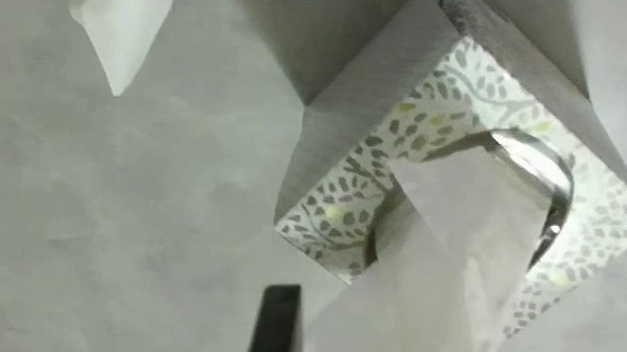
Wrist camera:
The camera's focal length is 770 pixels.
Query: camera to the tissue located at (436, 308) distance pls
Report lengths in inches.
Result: The camera is 8.9 in from the tissue located at (436, 308).
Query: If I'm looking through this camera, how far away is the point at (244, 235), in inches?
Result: It's 18.8 in away.
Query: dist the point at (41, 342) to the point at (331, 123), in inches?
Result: Approximately 11.9 in.
